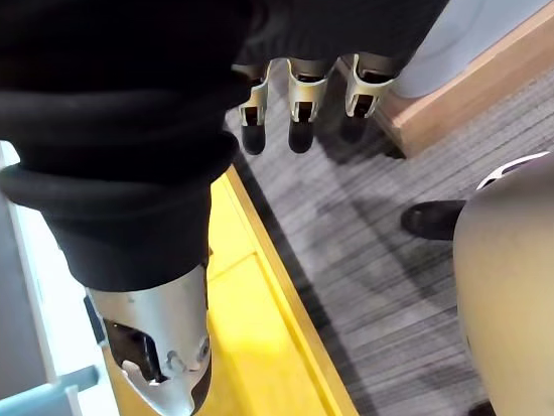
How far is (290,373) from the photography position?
0.42 m

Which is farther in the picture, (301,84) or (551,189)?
(301,84)

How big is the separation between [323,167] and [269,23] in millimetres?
627

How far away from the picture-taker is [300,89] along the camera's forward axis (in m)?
0.16

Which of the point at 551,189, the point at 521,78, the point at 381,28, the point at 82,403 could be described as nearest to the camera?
the point at 381,28

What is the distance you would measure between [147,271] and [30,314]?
1.11m

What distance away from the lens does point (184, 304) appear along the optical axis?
6.4 centimetres

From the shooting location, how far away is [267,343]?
1.461ft

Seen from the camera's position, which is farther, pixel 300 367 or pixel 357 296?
pixel 357 296

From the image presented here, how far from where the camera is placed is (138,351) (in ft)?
0.21

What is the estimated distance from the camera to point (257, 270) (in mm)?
471

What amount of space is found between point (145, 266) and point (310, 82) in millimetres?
128

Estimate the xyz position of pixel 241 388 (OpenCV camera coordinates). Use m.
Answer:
(-0.054, 0.275, 0.455)

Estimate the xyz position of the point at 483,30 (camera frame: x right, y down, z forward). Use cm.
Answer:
(24.1, -20.7, 37.9)

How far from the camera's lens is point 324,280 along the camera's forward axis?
65.7cm

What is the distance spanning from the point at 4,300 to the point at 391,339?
102.5 cm

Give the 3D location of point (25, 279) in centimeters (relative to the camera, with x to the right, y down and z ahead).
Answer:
(-78.6, 22.4, 89.7)

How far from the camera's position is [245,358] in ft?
1.50

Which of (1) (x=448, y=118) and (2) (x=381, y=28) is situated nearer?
(2) (x=381, y=28)

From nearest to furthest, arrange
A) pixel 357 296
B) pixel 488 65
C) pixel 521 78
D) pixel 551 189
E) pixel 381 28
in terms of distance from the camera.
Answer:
1. pixel 381 28
2. pixel 551 189
3. pixel 488 65
4. pixel 521 78
5. pixel 357 296

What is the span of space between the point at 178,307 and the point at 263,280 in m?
0.42

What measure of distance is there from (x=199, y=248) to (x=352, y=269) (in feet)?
1.99

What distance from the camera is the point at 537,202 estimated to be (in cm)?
10.9
